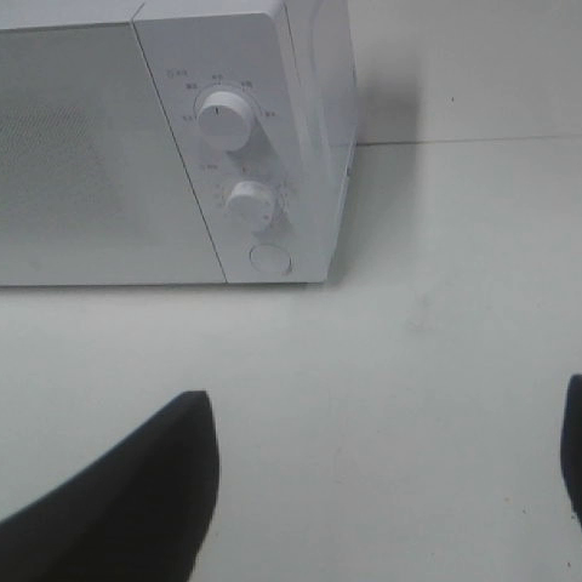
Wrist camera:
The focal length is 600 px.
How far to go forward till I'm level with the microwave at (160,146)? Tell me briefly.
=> The microwave at (160,146) is 36.0 cm ahead.
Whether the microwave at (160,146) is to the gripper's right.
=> No.
